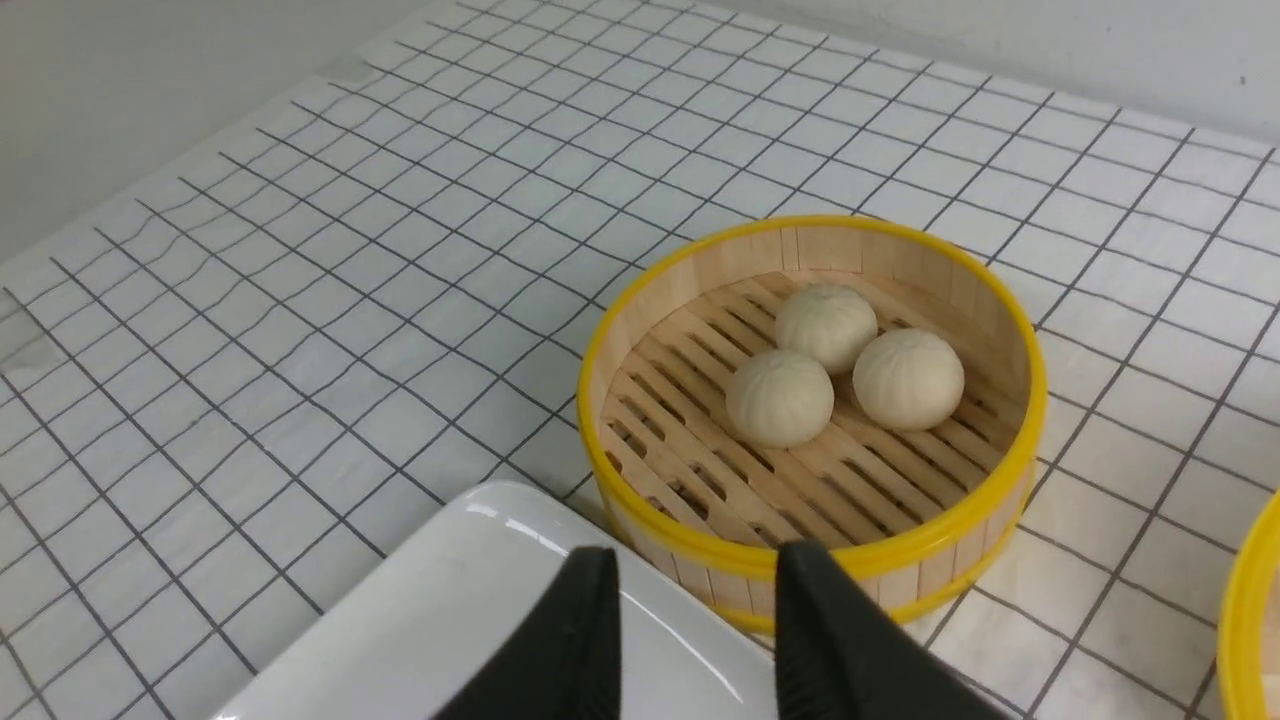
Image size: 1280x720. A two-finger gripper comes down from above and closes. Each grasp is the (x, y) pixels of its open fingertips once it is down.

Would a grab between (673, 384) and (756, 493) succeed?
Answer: No

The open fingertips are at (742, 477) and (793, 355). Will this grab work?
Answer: No

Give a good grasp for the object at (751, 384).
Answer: [[713, 415], [853, 426]]

